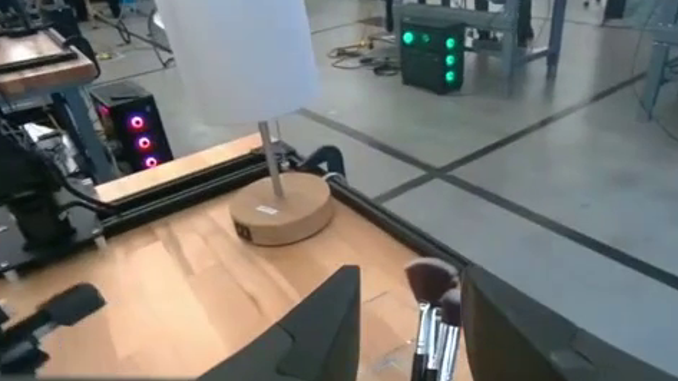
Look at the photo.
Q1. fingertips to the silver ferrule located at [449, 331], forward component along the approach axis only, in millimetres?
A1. 192 mm

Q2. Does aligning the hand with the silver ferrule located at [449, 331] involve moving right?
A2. Yes

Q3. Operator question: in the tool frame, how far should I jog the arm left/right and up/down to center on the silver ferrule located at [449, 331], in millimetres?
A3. 50 mm right; 142 mm down

